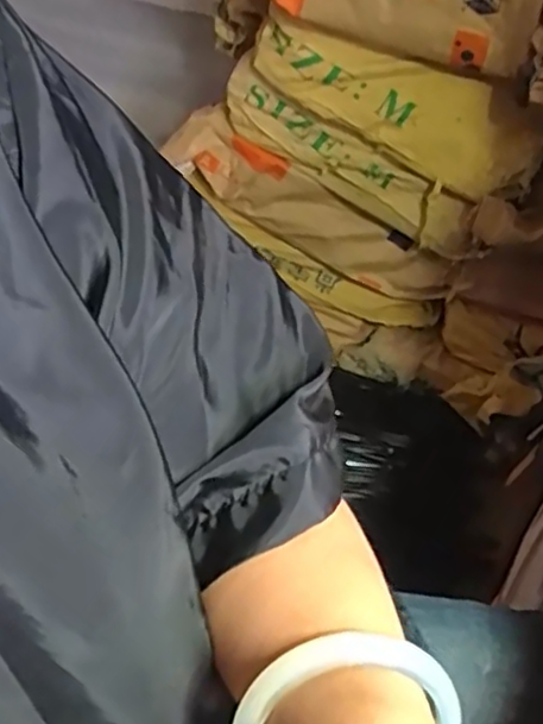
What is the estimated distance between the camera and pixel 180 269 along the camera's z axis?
0.269 metres

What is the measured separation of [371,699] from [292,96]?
1032 mm

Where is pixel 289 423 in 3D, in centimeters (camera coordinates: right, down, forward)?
(0.7, 2.4, 29.1)

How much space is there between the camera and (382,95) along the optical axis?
1.066 metres

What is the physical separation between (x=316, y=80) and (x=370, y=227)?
32.4cm

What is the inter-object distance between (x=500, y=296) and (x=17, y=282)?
116.2 centimetres

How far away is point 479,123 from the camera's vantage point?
106.1 cm

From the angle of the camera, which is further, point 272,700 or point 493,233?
point 493,233

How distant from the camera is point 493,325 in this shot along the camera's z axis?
1291 millimetres

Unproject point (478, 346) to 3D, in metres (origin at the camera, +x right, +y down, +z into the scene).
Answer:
(0.364, -0.027, 1.313)

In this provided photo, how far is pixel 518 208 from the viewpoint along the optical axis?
1096mm

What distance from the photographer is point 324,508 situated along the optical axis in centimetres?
29.0

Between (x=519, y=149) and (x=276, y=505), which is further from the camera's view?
(x=519, y=149)

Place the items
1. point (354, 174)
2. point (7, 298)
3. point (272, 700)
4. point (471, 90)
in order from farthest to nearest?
point (354, 174)
point (471, 90)
point (272, 700)
point (7, 298)

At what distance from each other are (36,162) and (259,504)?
15.0cm

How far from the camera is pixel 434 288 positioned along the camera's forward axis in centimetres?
130.6

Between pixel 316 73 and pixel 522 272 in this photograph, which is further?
pixel 522 272

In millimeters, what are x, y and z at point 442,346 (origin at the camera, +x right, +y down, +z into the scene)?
(319, -29, 1394)

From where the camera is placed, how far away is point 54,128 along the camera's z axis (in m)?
0.210

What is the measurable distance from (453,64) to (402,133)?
132mm

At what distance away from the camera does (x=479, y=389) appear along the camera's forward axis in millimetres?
1325

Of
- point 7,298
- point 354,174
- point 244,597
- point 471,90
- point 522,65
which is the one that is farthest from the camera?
point 354,174

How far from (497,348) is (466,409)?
4.76 inches
